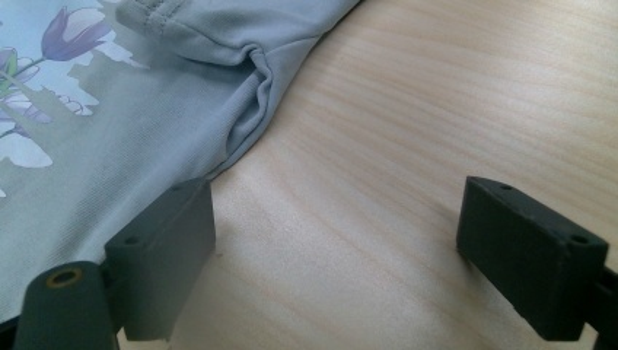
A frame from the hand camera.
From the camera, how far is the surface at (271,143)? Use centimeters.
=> ~12 centimeters.
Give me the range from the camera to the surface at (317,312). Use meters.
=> ~0.09 meters.
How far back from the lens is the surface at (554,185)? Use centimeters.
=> ~11 centimeters.
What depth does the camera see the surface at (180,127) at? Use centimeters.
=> ~12 centimeters.
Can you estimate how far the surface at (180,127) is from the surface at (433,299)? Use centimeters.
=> ~10 centimeters.
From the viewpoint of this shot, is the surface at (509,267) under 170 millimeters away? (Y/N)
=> Y.
